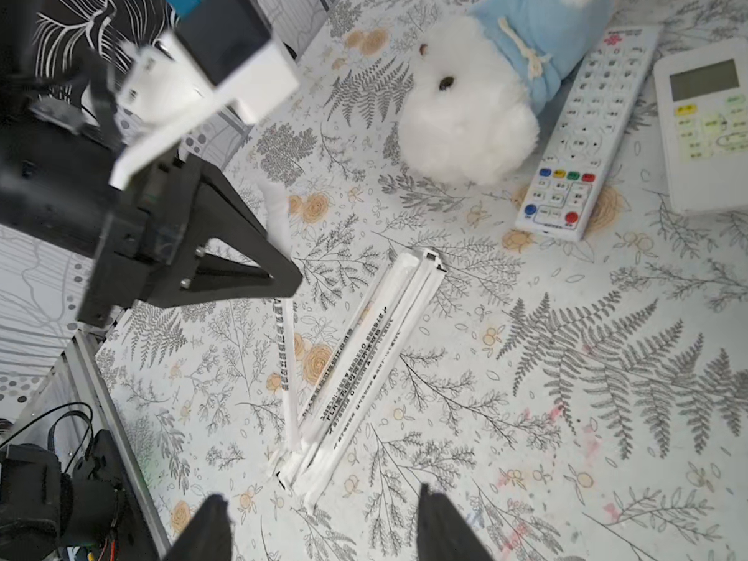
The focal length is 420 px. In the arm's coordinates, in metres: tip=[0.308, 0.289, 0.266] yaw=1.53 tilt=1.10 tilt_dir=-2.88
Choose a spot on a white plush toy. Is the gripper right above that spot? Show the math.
White plush toy: pixel (494, 61)
Where the gripper would land: (519, 543)
Offset right in the picture: about 0.066 m, after correcting for the viewing angle (in raw pixels, the point is left of the landing spot)
Offset up in the picture: about 0.295 m
Picture right, in the arm's axes = (cos(yaw), sin(yaw)) = (cos(1.53), sin(1.53)) = (0.041, 0.999)
Picture up, in the arm's axes = (-sin(yaw), cos(yaw)) = (-0.999, 0.041)
Move = offset right * picture right + offset up * picture up = 0.066 * (0.041, 0.999) + 0.295 * (-0.999, 0.041) = (-0.292, 0.078) m
Goal = tip + move = (0.308, 0.289) + (-0.292, 0.078) = (0.016, 0.367) m
Length of the move = sqrt((-0.292)^2 + 0.078^2) = 0.302 m
Lined up (within 0.02 m)? 0.302 >= 0.02, so no
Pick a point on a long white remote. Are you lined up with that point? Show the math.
Long white remote: pixel (614, 69)
Where the gripper would land: (519, 543)
Offset right in the picture: about 0.148 m
Offset up in the picture: about 0.306 m
Picture right, in the arm's axes = (cos(yaw), sin(yaw)) = (cos(1.53), sin(1.53)) = (0.041, 0.999)
Picture up, in the arm's axes = (-sin(yaw), cos(yaw)) = (-0.999, 0.041)
Move = offset right * picture right + offset up * picture up = 0.148 * (0.041, 0.999) + 0.306 * (-0.999, 0.041) = (-0.300, 0.160) m
Goal = tip + move = (0.308, 0.289) + (-0.300, 0.160) = (0.008, 0.449) m
Length of the move = sqrt((-0.300)^2 + 0.160^2) = 0.340 m
Lined up (within 0.02 m)? 0.340 >= 0.02, so no
